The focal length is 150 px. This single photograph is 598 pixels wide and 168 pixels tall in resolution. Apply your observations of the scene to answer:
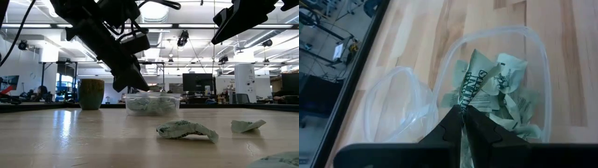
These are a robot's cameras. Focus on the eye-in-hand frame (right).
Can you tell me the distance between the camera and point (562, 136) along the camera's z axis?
0.406 feet

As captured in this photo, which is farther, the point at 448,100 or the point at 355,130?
the point at 355,130

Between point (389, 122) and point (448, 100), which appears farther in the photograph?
point (389, 122)

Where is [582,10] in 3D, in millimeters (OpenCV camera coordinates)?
(134, -76, 151)

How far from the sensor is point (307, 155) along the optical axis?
2.12 metres

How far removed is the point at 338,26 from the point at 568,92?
15.377 feet

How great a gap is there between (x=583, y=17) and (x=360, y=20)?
12.613ft

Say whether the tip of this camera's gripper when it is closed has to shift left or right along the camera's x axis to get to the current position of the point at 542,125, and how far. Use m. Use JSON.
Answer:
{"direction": "right", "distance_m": 0.072}

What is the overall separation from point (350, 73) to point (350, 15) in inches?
164.50

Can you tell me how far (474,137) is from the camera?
0.08 metres

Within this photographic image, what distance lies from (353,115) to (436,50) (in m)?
0.22

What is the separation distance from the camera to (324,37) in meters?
3.33

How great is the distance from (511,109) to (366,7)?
1.630 feet

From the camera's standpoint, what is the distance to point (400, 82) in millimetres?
268

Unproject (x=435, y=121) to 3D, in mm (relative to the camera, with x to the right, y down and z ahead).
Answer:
(-17, 45, 191)

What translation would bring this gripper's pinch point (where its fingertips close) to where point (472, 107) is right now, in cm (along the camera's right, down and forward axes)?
(0.5, -0.4, -1.0)

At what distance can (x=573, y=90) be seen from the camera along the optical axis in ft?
0.43

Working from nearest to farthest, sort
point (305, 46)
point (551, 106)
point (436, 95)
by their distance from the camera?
point (551, 106) → point (436, 95) → point (305, 46)

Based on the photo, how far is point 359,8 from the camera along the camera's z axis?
3472mm

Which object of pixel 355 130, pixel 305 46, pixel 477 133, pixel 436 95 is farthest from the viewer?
pixel 305 46

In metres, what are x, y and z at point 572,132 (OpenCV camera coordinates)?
(0.100, 0.038, 0.122)

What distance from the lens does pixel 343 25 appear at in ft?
11.58

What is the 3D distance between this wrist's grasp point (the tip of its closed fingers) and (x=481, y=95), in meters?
0.03

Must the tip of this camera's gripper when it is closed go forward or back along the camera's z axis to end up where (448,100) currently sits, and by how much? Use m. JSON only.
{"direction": "forward", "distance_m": 0.042}

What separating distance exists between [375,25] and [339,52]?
2973 millimetres

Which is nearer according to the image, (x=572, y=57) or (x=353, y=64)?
(x=572, y=57)

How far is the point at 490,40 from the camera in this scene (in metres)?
0.20
